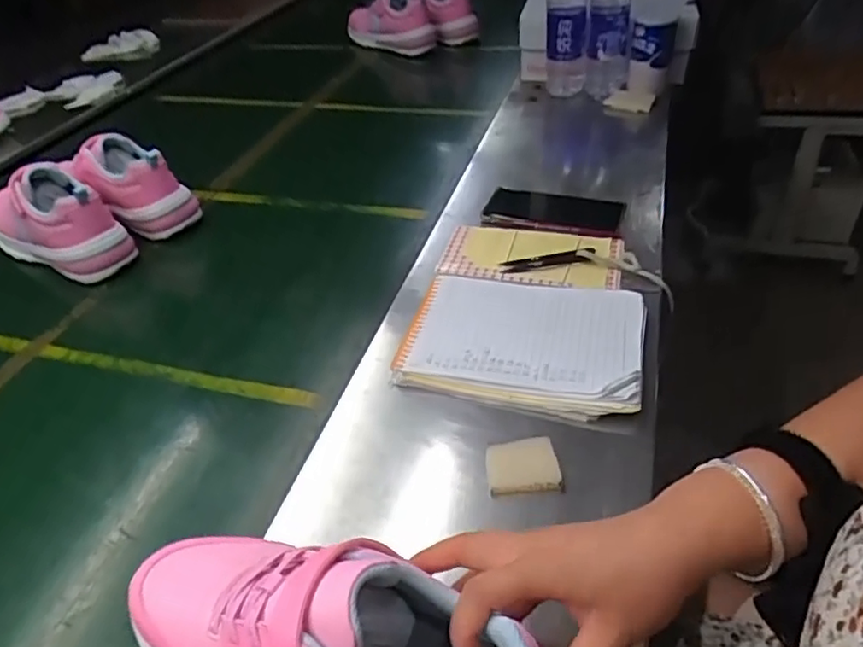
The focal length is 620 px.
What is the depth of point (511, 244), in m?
0.679
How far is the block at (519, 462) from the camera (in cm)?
47.8
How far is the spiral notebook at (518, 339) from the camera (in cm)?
58.1
